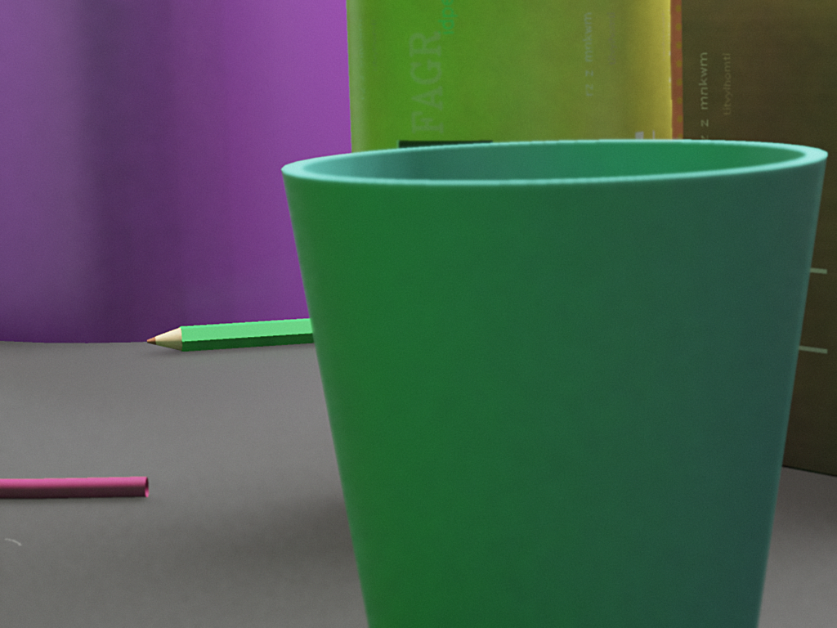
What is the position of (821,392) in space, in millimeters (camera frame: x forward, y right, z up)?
(477, 91, -18)

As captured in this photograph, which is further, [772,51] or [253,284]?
[253,284]

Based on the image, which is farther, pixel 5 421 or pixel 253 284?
pixel 253 284

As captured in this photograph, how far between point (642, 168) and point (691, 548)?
3.15 inches

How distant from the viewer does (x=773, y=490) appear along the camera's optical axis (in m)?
0.319

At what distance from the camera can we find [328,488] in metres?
0.483

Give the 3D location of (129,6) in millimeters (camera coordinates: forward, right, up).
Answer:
(687, -94, 100)

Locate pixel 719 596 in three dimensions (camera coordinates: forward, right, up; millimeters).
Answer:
(310, 44, -42)

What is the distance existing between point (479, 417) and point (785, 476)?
20.1 centimetres

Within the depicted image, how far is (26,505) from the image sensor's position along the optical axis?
0.475 meters

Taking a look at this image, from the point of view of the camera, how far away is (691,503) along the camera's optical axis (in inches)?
11.87

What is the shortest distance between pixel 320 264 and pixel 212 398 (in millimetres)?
295

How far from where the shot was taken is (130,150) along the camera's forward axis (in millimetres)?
695

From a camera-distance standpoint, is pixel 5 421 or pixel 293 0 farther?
pixel 293 0

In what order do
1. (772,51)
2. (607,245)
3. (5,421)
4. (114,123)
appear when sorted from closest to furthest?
1. (607,245)
2. (772,51)
3. (5,421)
4. (114,123)

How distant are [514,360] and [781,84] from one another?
0.671 feet

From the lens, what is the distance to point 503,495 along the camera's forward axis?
0.977 ft

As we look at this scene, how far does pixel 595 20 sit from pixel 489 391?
0.472 ft

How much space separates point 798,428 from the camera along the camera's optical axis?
48.3cm

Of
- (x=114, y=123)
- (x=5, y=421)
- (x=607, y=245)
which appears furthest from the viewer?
(x=114, y=123)

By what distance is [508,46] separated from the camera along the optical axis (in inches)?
16.31

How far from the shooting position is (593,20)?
16.43 inches

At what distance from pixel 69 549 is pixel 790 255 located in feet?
0.625
